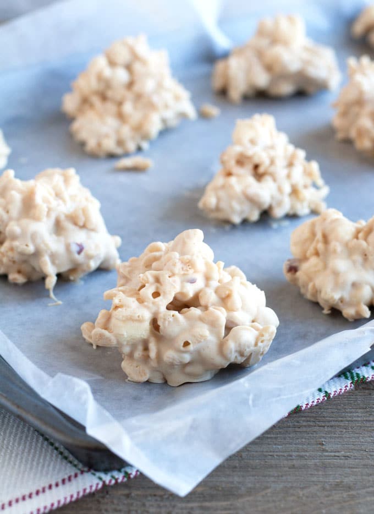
Please tell me the depth of the crumb on parchment @ [133, 163] as seen from the camera. Answer: 16.9 inches
For this image, determine the depth of point [47, 317]. Answer: 13.9 inches
please estimate depth for point [31, 214] Answer: 14.2 inches
Give the 3D distance separating point [47, 317] and the crumb on parchment @ [133, 163]. Answer: 3.8 inches
Who is nearer to the camera, point [154, 159] or point [39, 279]? Answer: point [39, 279]
Point [154, 159] to point [31, 214], how far? Answer: 3.6 inches
